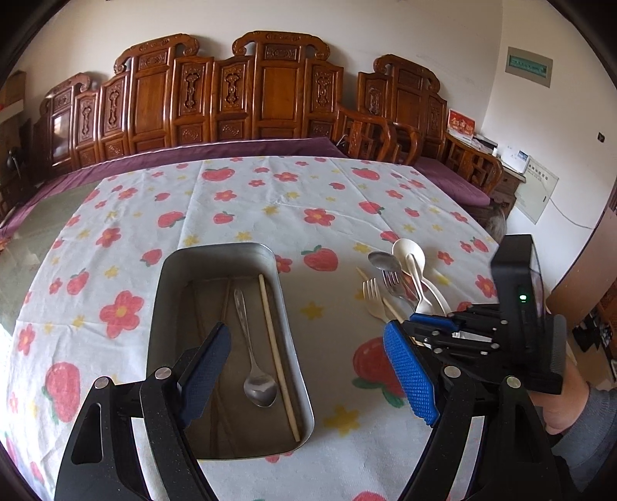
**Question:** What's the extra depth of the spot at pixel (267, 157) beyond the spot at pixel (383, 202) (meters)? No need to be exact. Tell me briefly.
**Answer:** Just about 0.12 m.

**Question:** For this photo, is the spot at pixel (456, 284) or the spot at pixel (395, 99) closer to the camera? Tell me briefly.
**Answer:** The spot at pixel (456, 284), I think.

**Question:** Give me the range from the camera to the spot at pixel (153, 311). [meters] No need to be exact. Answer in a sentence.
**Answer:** The spot at pixel (153, 311) sits about 0.17 m away.

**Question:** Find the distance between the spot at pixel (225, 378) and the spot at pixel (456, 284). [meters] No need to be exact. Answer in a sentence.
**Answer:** The distance is about 0.36 m.

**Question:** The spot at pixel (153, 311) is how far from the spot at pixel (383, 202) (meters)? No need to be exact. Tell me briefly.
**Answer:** Around 0.47 m.

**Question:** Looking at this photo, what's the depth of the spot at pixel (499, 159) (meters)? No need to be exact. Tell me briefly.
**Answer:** Approximately 1.26 m.

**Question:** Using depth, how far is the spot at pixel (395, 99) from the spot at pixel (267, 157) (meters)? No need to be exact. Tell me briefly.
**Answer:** About 1.11 m apart.

